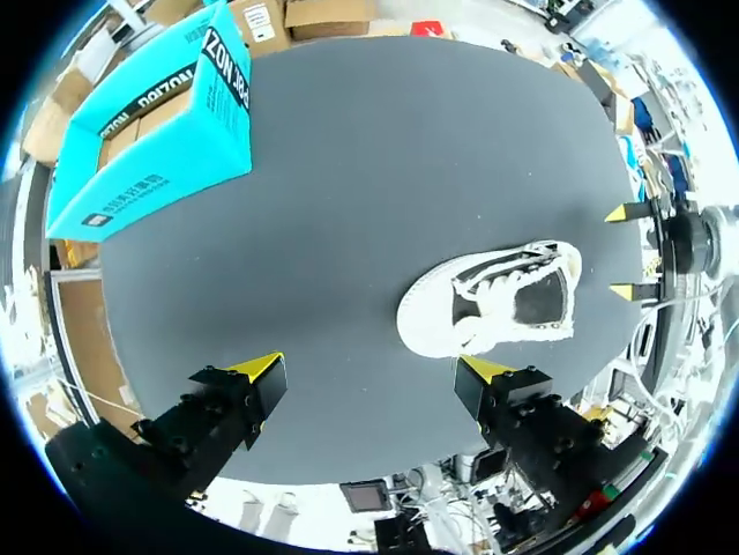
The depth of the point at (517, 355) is 11.5 in.
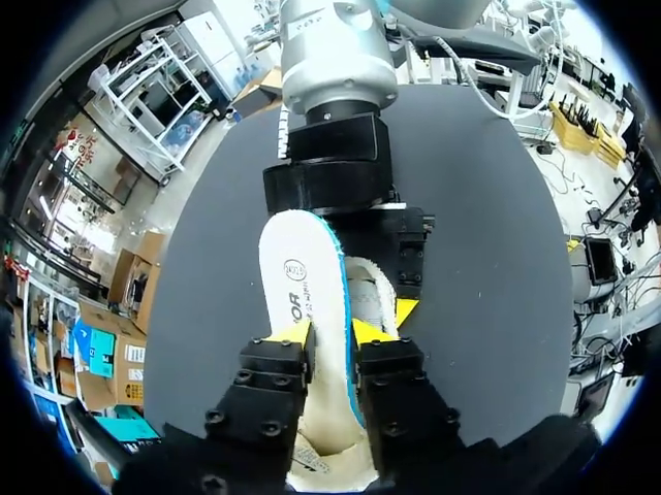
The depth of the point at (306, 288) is 4.1 in.
